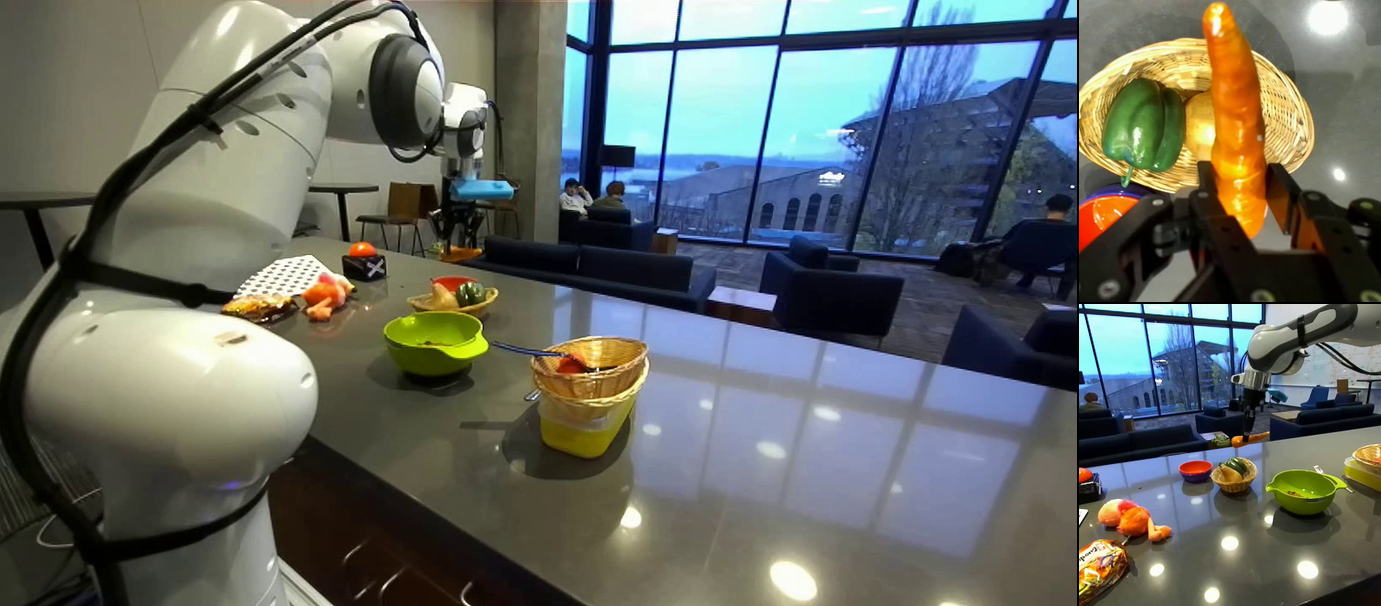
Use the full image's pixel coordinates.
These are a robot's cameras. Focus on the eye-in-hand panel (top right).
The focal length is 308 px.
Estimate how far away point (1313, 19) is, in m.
0.311
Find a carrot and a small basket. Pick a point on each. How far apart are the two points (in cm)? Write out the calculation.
Carrot: pixel (1236, 113), depth ≈ 14.9 cm
Small basket: pixel (1173, 69), depth ≈ 32.3 cm
Offset in the image plane ≈ 7.7 cm
Depth offset = 32.3 - 14.9 = 17.4 cm
Straight-line distance = √(offset in the image plane² + depth offset²) = √(7.7² + 17.4²) = 19.0 cm
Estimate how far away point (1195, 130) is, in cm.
31.0
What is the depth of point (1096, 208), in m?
0.415
